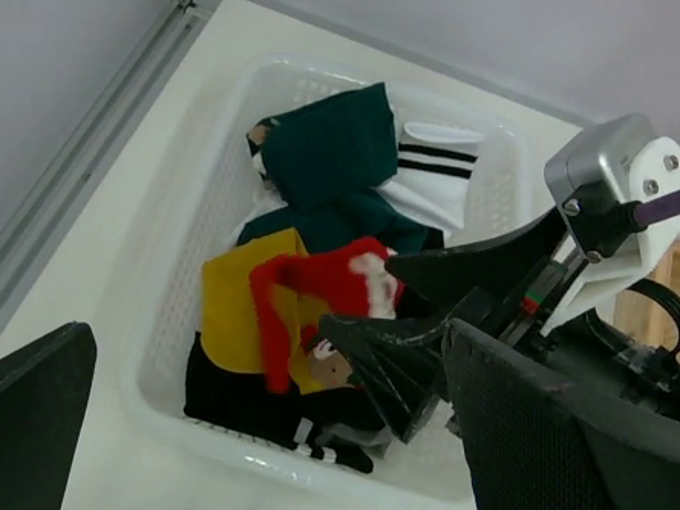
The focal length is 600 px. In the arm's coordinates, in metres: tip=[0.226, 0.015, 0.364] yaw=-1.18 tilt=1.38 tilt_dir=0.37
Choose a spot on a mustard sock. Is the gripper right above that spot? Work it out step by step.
Mustard sock: pixel (228, 305)
Where the gripper would land: (209, 505)
Gap right in the picture: about 0.007 m
Gap up in the picture: about 0.144 m
Picture right, in the arm's axes = (cos(yaw), sin(yaw)) = (cos(-1.18), sin(-1.18)) = (0.381, -0.925)
Picture up, in the arm's axes = (-sin(yaw), cos(yaw)) = (0.925, 0.381)
Move = gap right * picture right + gap up * picture up = 0.007 * (0.381, -0.925) + 0.144 * (0.925, 0.381) = (0.136, 0.048) m
New position = tip + move = (0.226, 0.015) + (0.136, 0.048) = (0.362, 0.063) m
Length of the move = sqrt(0.136^2 + 0.048^2) = 0.144 m
Lined up (within 0.02 m)? 0.144 >= 0.02, so no
